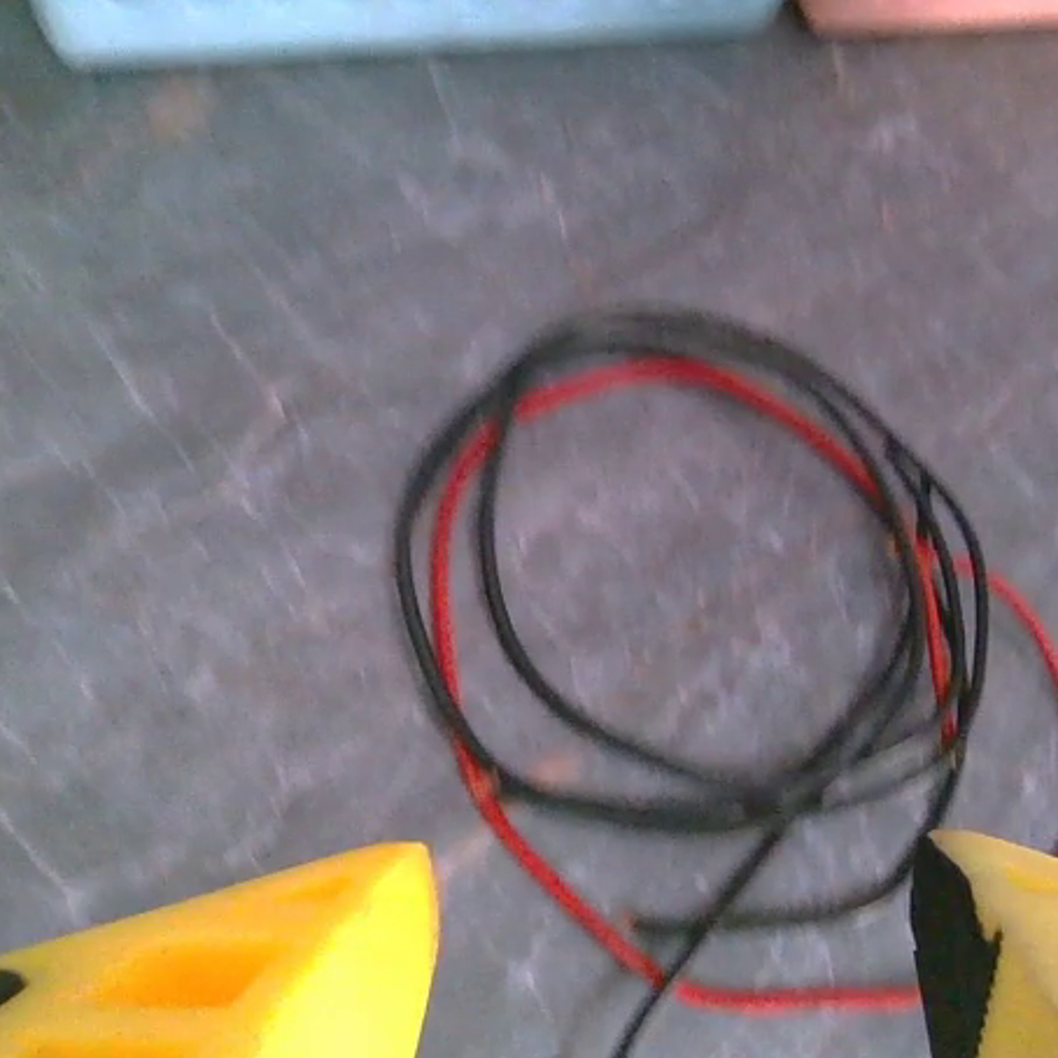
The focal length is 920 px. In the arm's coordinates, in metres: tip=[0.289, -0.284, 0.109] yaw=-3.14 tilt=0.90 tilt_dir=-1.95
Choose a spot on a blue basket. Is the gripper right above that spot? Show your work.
Blue basket: pixel (99, 22)
Where the gripper would land: (466, 885)
Error right in the picture ≈ -0.092 m
Error up in the picture ≈ 0.164 m
Picture right, in the arm's axes = (cos(yaw), sin(yaw)) = (cos(-3.14), sin(-3.14)) = (-1.000, -0.002)
Picture up, in the arm's axes = (-sin(yaw), cos(yaw)) = (0.002, -1.000)
Move = error right × picture right + error up × picture up = -0.092 × (-1.000, -0.002) + 0.164 × (0.002, -1.000) = (0.092, -0.164) m
Target = tip + move = (0.289, -0.284) + (0.092, -0.164) = (0.381, -0.448) m
Length of the move = √(0.092² + (-0.164)²) = 0.188 m
Lined up (within 0.02 m)? 0.188 ≥ 0.02, so no
